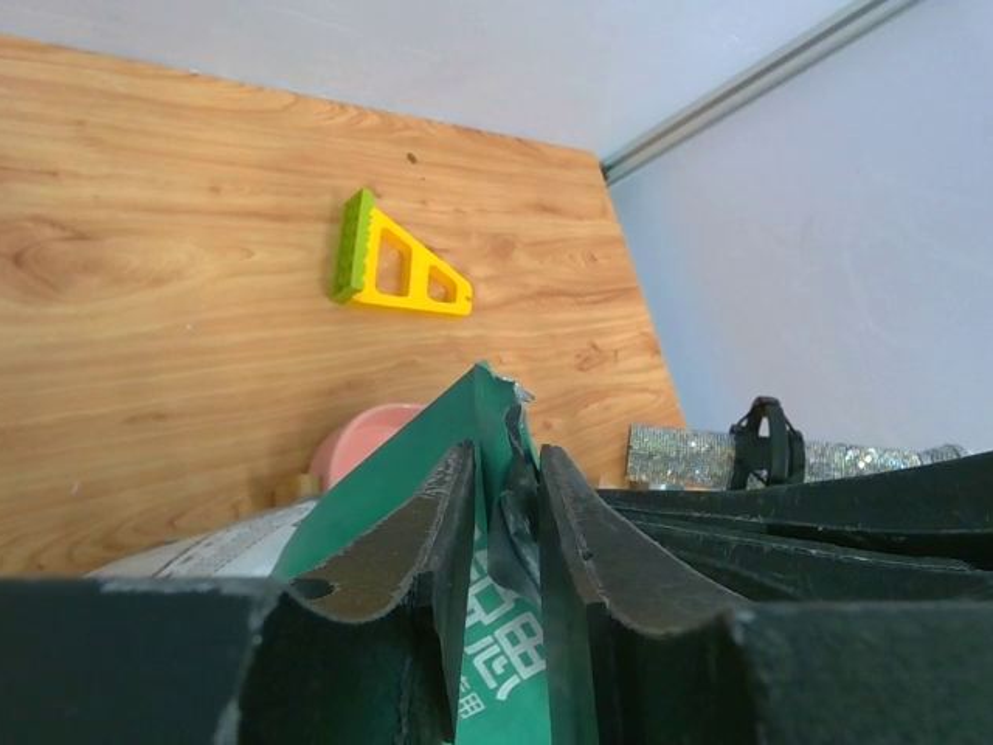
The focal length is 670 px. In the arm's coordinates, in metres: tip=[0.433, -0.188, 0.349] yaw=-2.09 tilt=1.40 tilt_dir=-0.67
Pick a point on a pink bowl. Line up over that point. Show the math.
Pink bowl: at (351, 443)
Going straight down, the gripper lands at: (108, 601)
Gap right in the picture ≈ 0.120 m
Gap up in the picture ≈ 0.117 m
Picture right, in the arm's axes = (cos(yaw), sin(yaw)) = (cos(-2.09), sin(-2.09)) = (-0.496, -0.868)
Picture up, in the arm's axes = (-sin(yaw), cos(yaw)) = (0.868, -0.496)
Move = gap right · picture right + gap up · picture up = 0.120 · (-0.496, -0.868) + 0.117 · (0.868, -0.496) = (0.042, -0.162) m
Goal = tip + move = (0.433, -0.188) + (0.042, -0.162) = (0.475, -0.350) m
Distance to move = √(0.042² + (-0.162)²) = 0.167 m
Lined up to begin with (within 0.02 m)? 0.167 ≥ 0.02, so no
